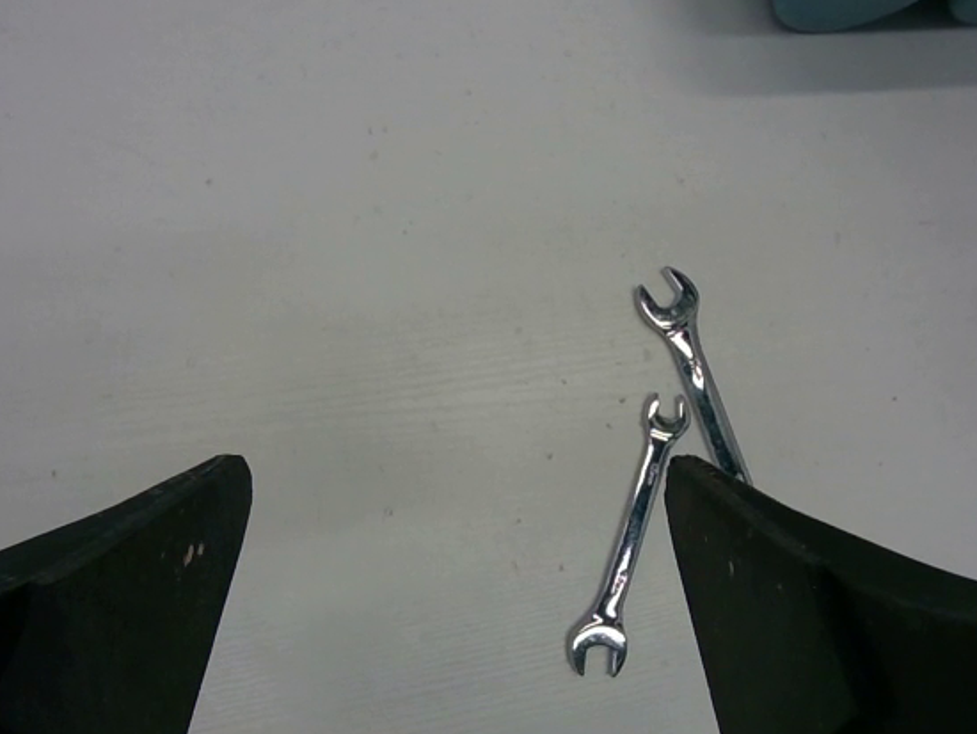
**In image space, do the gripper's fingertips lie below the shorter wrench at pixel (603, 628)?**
No.

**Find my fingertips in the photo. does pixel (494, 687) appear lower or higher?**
Pixel (494, 687) is lower in the photo.

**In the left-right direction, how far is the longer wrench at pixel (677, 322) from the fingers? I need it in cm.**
My estimate is 11.2 cm right.

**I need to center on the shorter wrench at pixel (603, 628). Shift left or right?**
Right, judging by the image.

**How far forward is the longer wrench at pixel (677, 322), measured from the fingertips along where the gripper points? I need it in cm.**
About 18.6 cm, forward only.

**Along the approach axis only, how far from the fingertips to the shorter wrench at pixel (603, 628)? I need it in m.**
0.045 m ahead.

